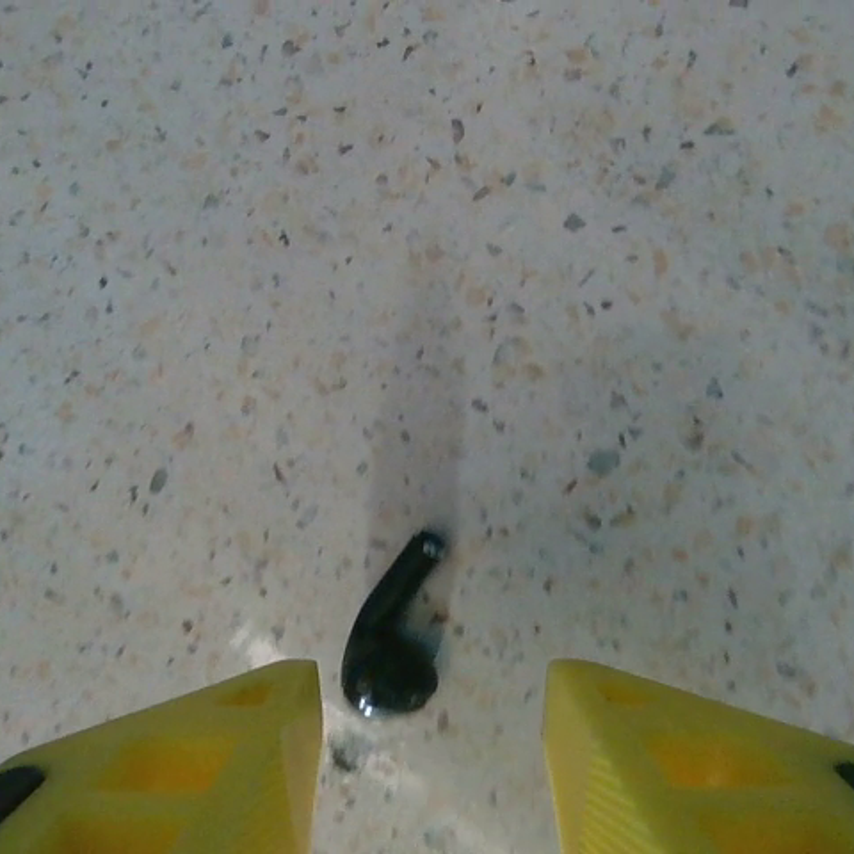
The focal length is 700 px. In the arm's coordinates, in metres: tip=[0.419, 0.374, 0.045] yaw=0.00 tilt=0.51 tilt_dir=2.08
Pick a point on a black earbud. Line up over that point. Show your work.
Black earbud: pixel (388, 676)
Spot straight below the gripper: (475, 629)
Offset right in the image ≈ -0.013 m
Offset up in the image ≈ -0.008 m
Image right, in the arm's axes = (cos(yaw), sin(yaw)) = (cos(0.00), sin(0.00)) = (1.000, 0.000)
Image up, in the arm's axes = (-sin(yaw), cos(yaw)) = (0.000, 1.000)
Move = offset right × image right + offset up × image up = -0.013 × (1.000, 0.000) + (-0.008) × (0.000, 1.000) = (-0.013, -0.008) m
New position = tip + move = (0.419, 0.374) + (-0.013, -0.008) = (0.406, 0.366) m
Length of the move = √((-0.013)² + (-0.008)²) = 0.015 m
Lined up already (within 0.02 m)? 0.015 < 0.02, so yes
